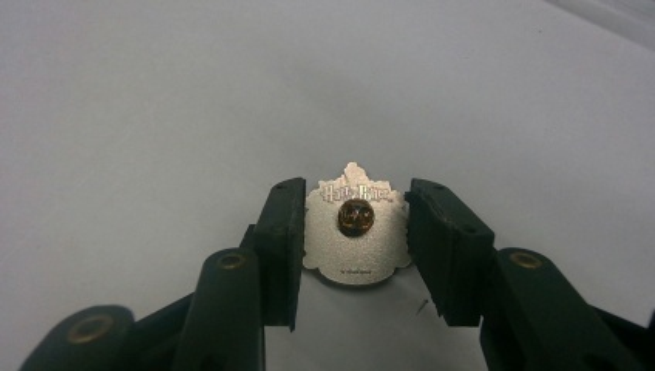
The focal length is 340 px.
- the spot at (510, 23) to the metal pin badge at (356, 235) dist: 11.2 centimetres
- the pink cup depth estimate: pink cup not visible
